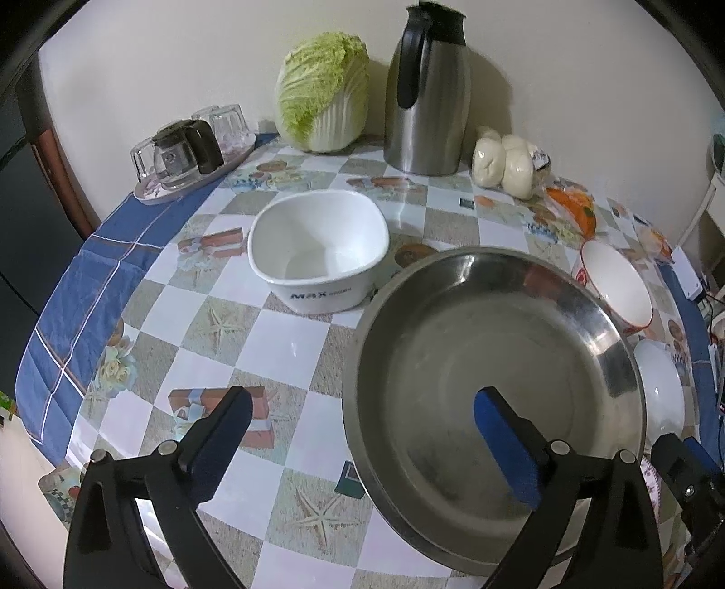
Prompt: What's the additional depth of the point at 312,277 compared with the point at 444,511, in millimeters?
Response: 134 millimetres.

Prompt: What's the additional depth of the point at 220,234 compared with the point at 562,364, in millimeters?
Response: 121 millimetres.

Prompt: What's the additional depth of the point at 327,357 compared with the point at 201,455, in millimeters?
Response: 153 millimetres.

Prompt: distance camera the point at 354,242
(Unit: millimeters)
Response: 267 millimetres.

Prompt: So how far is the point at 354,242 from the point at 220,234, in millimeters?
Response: 171 millimetres.

